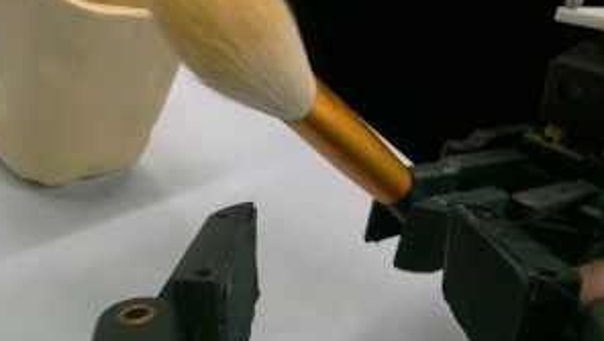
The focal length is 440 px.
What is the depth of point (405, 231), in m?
0.134
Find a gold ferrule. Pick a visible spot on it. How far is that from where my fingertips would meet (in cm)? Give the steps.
Where the fingertips would meet: at (347, 242), depth ≈ 11.2 cm
Gold ferrule: at (333, 129), depth ≈ 13.3 cm
Forward = object depth − fingertip depth = 13.3 − 11.2 = 2.1 cm
Right of the fingertips ≈ -0.2 cm
Down from the fingertips ≈ -3.4 cm
Total distance = √(forward² + right² + down²) = √(2.1² + (-0.2)² + (-3.4)²) = 4.0 cm
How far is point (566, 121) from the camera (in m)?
0.188
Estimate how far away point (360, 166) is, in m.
0.138
